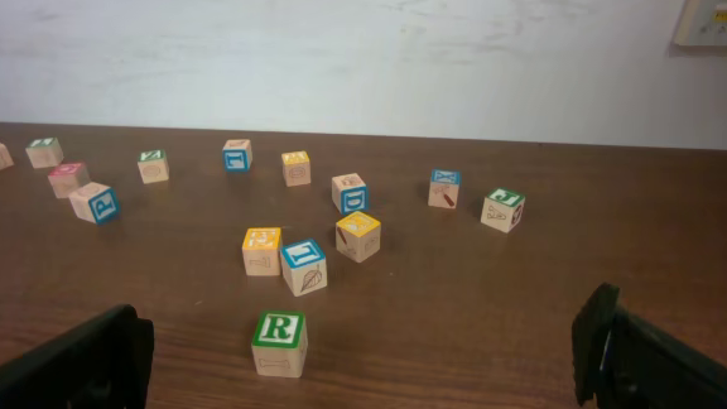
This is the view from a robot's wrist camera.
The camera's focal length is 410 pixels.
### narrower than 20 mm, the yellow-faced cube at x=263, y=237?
nope

